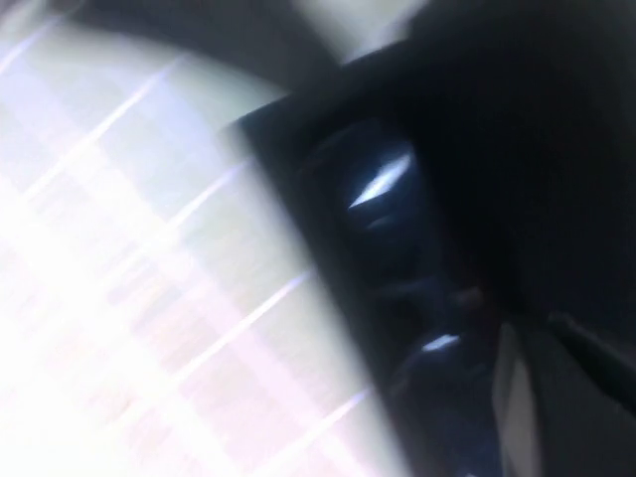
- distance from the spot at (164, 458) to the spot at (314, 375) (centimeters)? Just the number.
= 6.7
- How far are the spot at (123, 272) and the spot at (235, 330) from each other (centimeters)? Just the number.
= 5.0
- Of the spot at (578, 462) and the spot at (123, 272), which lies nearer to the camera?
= spot at (578, 462)
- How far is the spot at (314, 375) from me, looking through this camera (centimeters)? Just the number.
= 22.7
